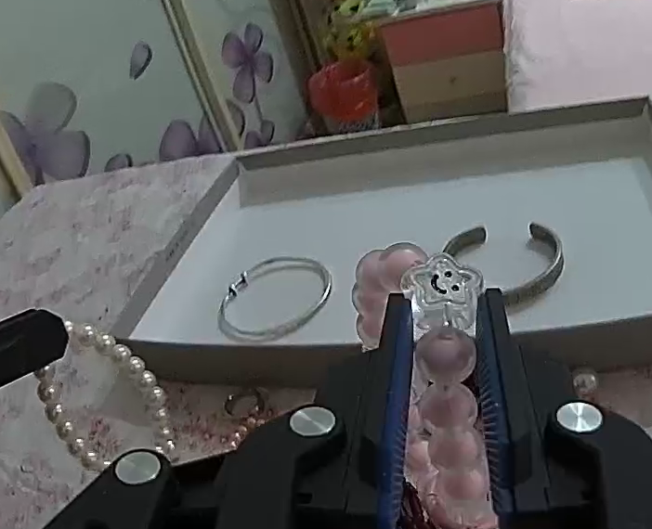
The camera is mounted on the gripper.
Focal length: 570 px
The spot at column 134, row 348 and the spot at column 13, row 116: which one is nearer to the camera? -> spot at column 134, row 348
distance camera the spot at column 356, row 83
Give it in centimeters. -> 201.7
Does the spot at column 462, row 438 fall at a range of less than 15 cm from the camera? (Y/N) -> Y
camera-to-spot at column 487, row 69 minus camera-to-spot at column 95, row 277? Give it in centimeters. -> 146.1
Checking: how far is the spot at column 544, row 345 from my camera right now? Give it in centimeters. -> 22.5
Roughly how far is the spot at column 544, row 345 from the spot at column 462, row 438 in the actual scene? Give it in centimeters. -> 12.6
